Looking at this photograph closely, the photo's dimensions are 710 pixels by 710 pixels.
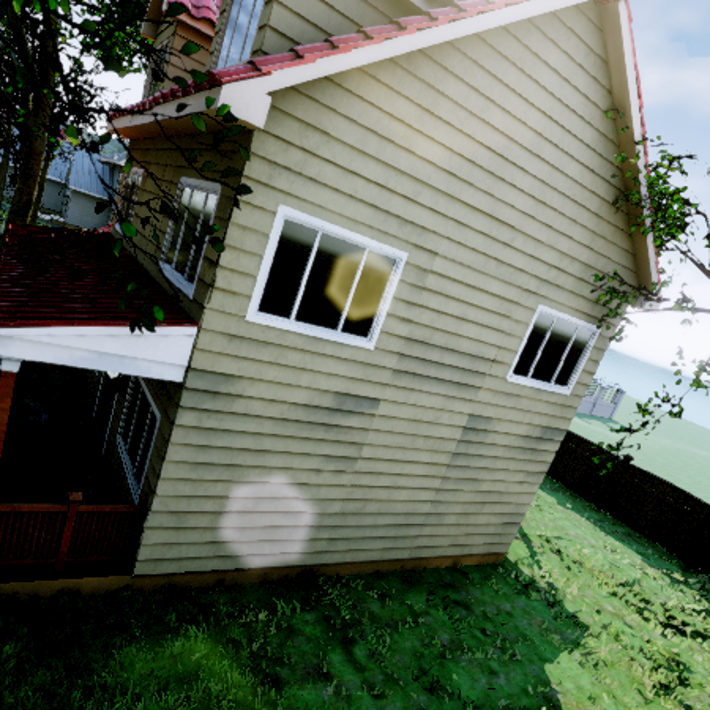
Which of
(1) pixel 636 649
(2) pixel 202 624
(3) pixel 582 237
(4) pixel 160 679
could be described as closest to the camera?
(4) pixel 160 679

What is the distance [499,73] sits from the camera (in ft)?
22.4

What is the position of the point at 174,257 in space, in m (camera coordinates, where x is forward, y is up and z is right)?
(7.23, 1.38, -2.62)

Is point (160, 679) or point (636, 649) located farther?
point (636, 649)

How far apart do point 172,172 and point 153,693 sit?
23.5ft

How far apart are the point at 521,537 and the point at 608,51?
10.4 metres

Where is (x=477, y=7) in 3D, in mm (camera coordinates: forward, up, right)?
(6136, 3938, 1367)

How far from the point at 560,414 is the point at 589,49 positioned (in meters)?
6.13

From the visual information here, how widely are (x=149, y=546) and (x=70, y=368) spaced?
7.75 m

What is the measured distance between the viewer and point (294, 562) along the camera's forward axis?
25.7ft

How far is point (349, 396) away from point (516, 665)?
5.15 metres

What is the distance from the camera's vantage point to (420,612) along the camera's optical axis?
8.37m

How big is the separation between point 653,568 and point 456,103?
1353cm

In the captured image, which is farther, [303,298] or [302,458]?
[302,458]

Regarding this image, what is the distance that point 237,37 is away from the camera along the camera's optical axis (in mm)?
6530

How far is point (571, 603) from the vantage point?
10543 millimetres

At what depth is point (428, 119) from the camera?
6.50m

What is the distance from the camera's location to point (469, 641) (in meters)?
8.11

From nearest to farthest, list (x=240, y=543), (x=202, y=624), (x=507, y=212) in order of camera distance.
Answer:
(x=202, y=624) → (x=240, y=543) → (x=507, y=212)

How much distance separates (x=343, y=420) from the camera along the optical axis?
740 cm

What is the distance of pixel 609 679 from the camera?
8.38m

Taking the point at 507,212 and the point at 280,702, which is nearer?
the point at 280,702

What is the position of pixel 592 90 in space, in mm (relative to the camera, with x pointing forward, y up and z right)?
(7768, 3760, 3378)
